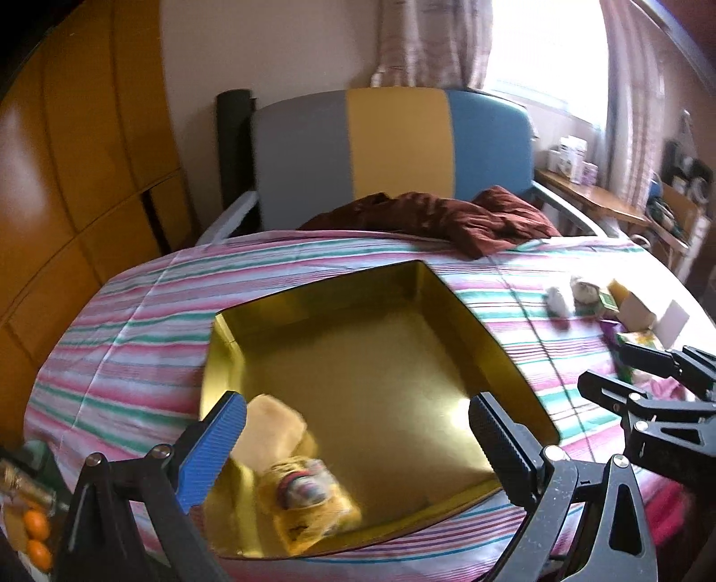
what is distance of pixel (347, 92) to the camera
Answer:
77.4 centimetres
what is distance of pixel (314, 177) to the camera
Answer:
91.7 centimetres
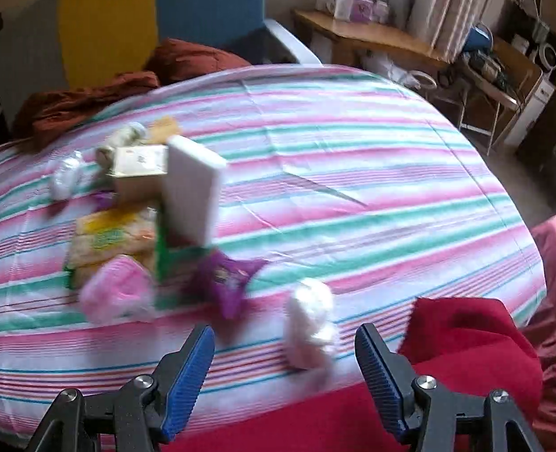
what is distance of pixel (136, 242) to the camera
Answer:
21.4 centimetres
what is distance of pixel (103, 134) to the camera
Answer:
36.6 centimetres
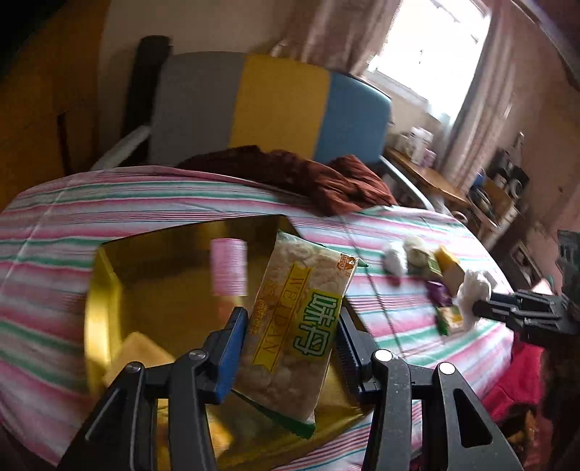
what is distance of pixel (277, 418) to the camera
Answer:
8.6 centimetres
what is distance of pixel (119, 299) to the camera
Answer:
22.2 centimetres
